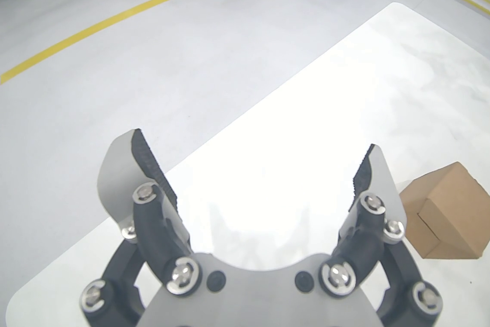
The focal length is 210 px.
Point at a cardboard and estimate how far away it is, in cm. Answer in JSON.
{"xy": [454, 218], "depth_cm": 21.2}
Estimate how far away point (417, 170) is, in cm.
32.8
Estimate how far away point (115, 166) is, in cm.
8.2
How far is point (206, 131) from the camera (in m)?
1.02
